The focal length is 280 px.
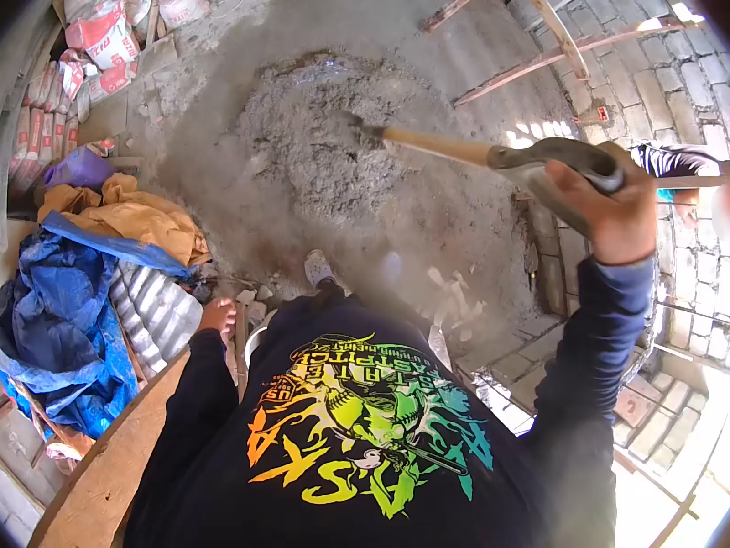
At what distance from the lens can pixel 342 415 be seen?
21.6 cm

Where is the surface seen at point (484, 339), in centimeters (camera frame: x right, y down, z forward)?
(72.4, 38.8, 155.3)

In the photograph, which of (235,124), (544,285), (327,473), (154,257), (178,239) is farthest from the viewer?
(544,285)

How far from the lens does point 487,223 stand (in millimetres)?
1491

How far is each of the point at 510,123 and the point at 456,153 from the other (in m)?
1.464

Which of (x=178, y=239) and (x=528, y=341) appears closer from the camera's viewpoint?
(x=178, y=239)

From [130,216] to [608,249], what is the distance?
4.509 ft

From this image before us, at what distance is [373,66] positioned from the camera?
4.036ft

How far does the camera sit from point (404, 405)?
9.51 inches

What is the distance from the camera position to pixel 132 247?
816 millimetres

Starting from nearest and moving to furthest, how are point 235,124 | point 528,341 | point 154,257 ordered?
point 154,257 < point 235,124 < point 528,341

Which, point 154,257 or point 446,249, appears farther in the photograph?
point 446,249

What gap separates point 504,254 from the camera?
154.3 cm

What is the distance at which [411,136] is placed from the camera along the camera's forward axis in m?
0.485

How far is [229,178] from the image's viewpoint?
125.4cm

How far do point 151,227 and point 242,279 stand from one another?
54.4 cm

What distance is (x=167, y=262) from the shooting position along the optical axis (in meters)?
0.946

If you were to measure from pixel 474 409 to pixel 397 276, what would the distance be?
1.202 meters

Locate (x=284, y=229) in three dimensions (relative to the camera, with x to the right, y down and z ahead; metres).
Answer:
(-0.399, -0.222, 1.341)

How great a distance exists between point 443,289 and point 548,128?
1.401 meters

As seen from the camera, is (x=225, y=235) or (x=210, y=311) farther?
(x=225, y=235)

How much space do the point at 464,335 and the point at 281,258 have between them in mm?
1107

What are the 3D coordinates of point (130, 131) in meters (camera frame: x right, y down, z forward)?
(-1.374, -0.851, 1.050)
